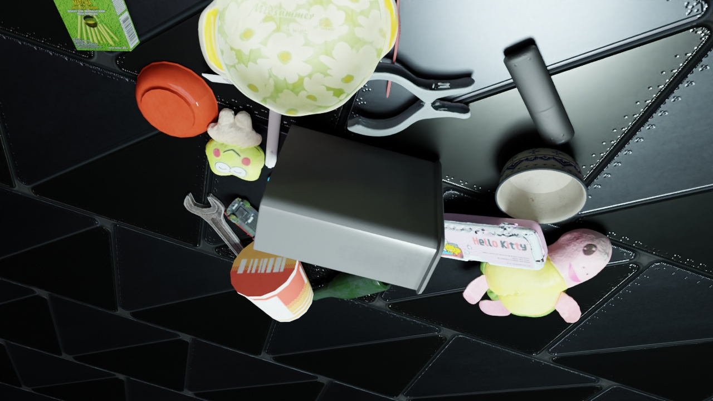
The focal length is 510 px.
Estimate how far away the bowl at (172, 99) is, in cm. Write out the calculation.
Edge pixels: (136, 100), (217, 101)
Real size ≈ 11.6 cm
Size in pixels = √((217 - 136)² + (101 - 100)²) = 81 px
Depth = focal length × real size / size in pixels = 510 × 11.6 / 81 = 73.0 cm
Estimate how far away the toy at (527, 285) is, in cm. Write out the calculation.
Edge pixels: (465, 300), (612, 246)
Real size ≈ 24.6 cm
Size in pixels = √((612 - 465)² + (300 - 246)²) = 157 px
Depth = focal length × real size / size in pixels = 510 × 24.6 / 157 = 79.9 cm
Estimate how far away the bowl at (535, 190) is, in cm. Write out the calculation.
Edge pixels: (495, 191), (586, 190)
Real size ≈ 12.3 cm
Size in pixels = √((586 - 495)² + (191 - 190)²) = 91 px
Depth = focal length × real size / size in pixels = 510 × 12.3 / 91 = 68.9 cm
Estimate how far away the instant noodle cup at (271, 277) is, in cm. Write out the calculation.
Edge pixels: (238, 255), (309, 307)
Real size ≈ 16.0 cm
Size in pixels = √((309 - 238)² + (307 - 255)²) = 88 px
Depth = focal length × real size / size in pixels = 510 × 16.0 / 88 = 92.7 cm
